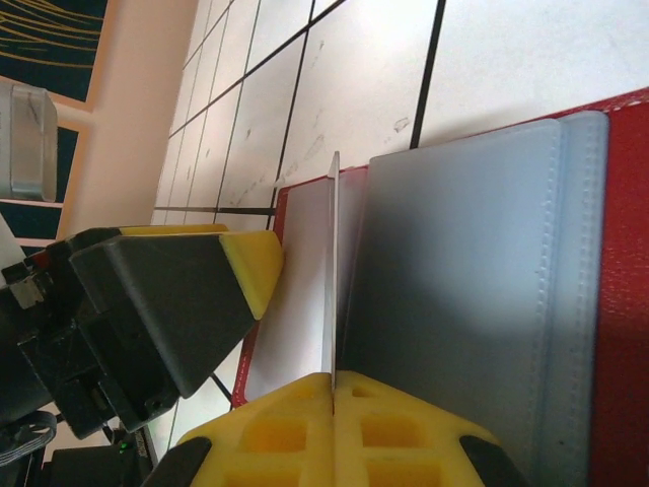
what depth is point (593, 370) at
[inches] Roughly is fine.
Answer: 3
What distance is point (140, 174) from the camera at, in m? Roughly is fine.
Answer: 0.60
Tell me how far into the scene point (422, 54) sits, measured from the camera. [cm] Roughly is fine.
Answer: 13
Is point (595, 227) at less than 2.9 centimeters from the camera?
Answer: no
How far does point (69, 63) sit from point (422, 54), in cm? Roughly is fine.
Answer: 61
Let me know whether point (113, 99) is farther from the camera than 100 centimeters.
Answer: no
